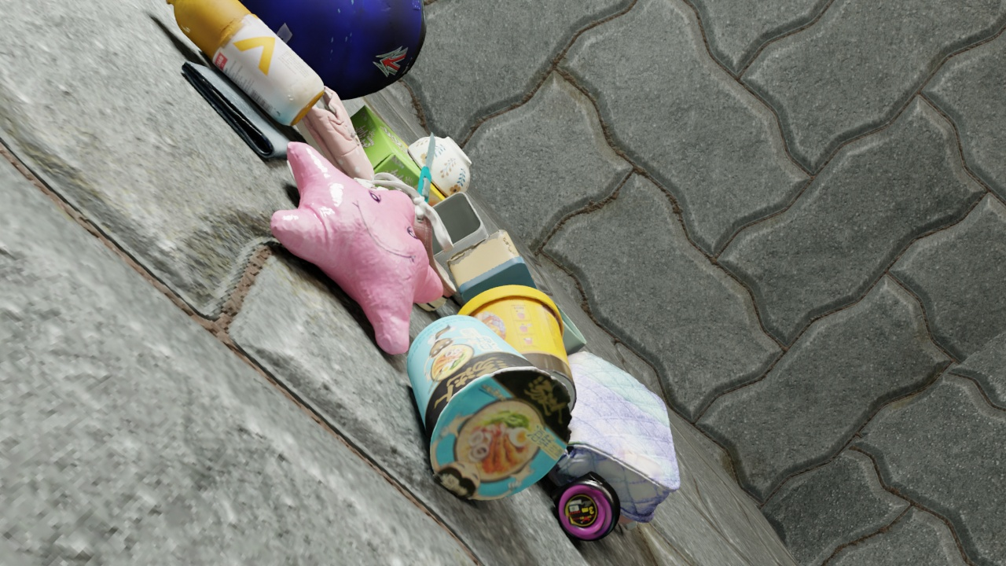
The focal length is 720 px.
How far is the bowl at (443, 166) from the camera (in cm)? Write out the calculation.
Edges: (422, 137), (466, 190)
Real size ≈ 10.8 cm
Size in pixels = √((466 - 422)² + (190 - 137)²) = 69 px
Distance = focal length · real size / size in pixels = 720 · 10.8 / 69 = 112.7 cm
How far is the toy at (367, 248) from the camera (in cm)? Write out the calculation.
Edges: (288, 144), (438, 299)
Real size ≈ 19.1 cm
Size in pixels = √((438 - 288)² + (299 - 144)²) = 216 px
Distance = focal length · real size / size in pixels = 720 · 19.1 / 216 = 63.7 cm
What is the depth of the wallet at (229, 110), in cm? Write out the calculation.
Edges: (189, 61), (282, 158)
Real size ≈ 13.7 cm
Size in pixels = √((282 - 189)² + (158 - 61)²) = 134 px
Distance = focal length · real size / size in pixels = 720 · 13.7 / 134 = 73.6 cm
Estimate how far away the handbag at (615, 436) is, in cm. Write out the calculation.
Edges: (624, 370), (624, 518)
Real size ≈ 15.8 cm
Size in pixels = 518 - 370 = 148 px
Distance = focal length · real size / size in pixels = 720 · 15.8 / 148 = 76.9 cm
